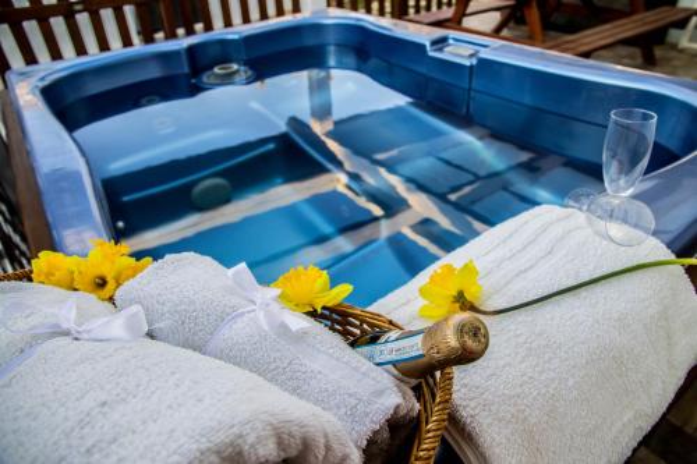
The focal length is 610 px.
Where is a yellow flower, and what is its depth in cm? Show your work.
Position in the image: (310, 289)
Edges: (271, 284), (349, 293)
Size in pixels = √((349 − 271)² + (293 − 284)²) = 79 px
Actual size ≈ 8.4 cm
Distance from the camera = focal length × actual size / size in pixels = 610 × 8.4 / 79 = 64.9 cm
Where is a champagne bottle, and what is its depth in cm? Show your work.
Position in the image: (425, 347)
Edges: (358, 353), (488, 337)
Size in pixels = √((488 − 358)² + (353 − 337)²) = 131 px
Actual size ≈ 10.4 cm
Distance from the camera = focal length × actual size / size in pixels = 610 × 10.4 / 131 = 48.4 cm
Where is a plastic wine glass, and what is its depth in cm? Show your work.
Position in the image: (622, 180)
Edges: (612, 240), (633, 109)
Size in pixels = √((633 − 612)² + (240 − 109)²) = 133 px
Actual size ≈ 20.2 cm
Distance from the camera = focal length × actual size / size in pixels = 610 × 20.2 / 133 = 92.6 cm
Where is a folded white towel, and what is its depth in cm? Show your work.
Position in the image: (264, 354)
Edges: (138, 276), (409, 421)
Size in pixels = √((409 − 138)² + (421 − 276)²) = 307 px
Actual size ≈ 27.7 cm
Distance from the camera = focal length × actual size / size in pixels = 610 × 27.7 / 307 = 55.0 cm
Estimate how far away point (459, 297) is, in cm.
68.8
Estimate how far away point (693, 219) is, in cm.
93.4
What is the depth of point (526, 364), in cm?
64.5
